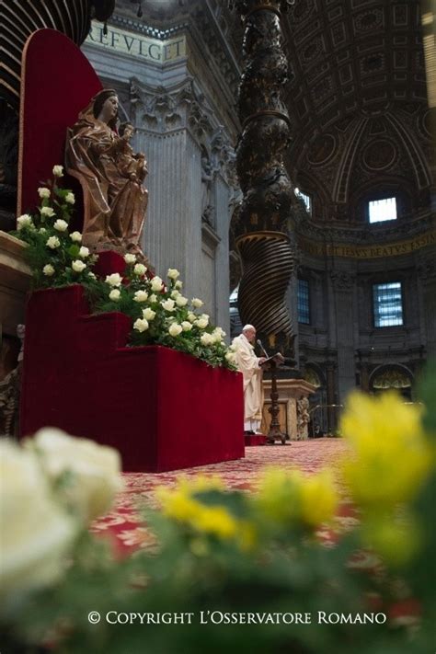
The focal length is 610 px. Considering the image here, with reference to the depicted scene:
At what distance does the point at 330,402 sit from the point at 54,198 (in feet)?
68.6

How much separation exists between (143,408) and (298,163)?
2314 centimetres

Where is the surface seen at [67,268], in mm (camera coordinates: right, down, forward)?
(-882, -345, 3582)

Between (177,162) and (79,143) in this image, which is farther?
(177,162)

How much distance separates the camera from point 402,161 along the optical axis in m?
26.0

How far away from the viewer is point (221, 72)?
1402 cm

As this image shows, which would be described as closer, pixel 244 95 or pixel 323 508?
pixel 323 508

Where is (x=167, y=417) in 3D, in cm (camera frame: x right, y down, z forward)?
(-27, 48, 326)

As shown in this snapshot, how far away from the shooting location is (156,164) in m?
11.7

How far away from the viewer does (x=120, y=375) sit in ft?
10.8

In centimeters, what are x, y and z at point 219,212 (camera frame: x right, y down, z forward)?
(3, -261, 1399)

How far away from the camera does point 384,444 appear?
39 centimetres

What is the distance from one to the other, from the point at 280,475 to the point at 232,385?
3977 mm

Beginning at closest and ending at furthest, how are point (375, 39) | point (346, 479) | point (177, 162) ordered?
point (346, 479), point (177, 162), point (375, 39)

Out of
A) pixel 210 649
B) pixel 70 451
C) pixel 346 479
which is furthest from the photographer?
pixel 70 451

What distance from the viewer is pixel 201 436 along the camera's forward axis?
3.75 meters

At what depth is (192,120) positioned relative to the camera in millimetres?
11969

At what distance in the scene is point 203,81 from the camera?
13.2 metres

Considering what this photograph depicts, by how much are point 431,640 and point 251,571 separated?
11 cm

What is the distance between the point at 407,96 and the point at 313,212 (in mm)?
5755

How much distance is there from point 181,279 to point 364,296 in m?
16.1

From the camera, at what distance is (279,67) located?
774 centimetres

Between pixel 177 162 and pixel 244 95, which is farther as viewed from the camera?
pixel 177 162
